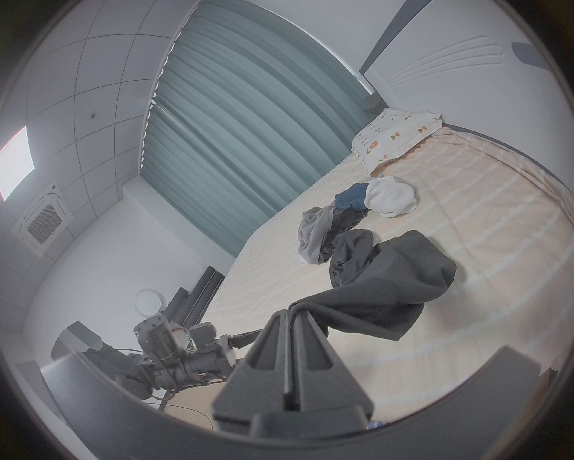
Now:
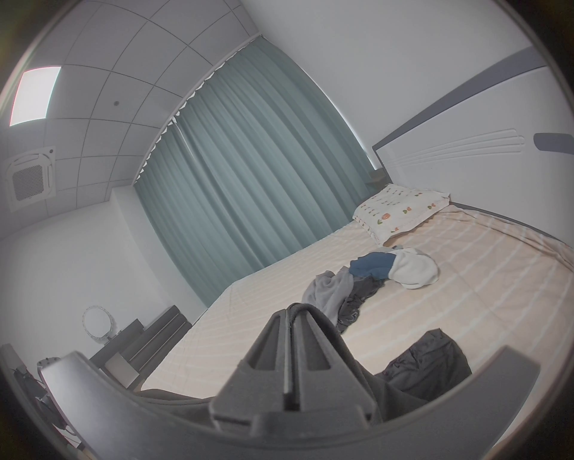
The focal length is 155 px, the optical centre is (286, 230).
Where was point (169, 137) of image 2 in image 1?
[155, 119]
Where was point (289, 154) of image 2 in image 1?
[275, 97]
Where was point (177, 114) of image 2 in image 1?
[154, 96]
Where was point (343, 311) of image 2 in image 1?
[325, 241]
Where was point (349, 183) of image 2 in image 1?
[345, 113]
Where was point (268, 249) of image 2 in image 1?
[278, 195]
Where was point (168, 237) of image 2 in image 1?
[187, 209]
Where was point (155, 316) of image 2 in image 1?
[196, 280]
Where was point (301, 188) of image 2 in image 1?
[296, 129]
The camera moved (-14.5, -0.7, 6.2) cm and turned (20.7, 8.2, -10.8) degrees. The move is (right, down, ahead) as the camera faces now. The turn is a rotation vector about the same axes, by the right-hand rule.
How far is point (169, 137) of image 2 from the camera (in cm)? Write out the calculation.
In image 1: (155, 119)
Lens distortion: too large to triangulate
Estimated depth ≈ 175.3 cm
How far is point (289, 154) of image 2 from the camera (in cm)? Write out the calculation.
In image 1: (275, 97)
Lens distortion: too large to triangulate
Estimated depth ≈ 152.6 cm
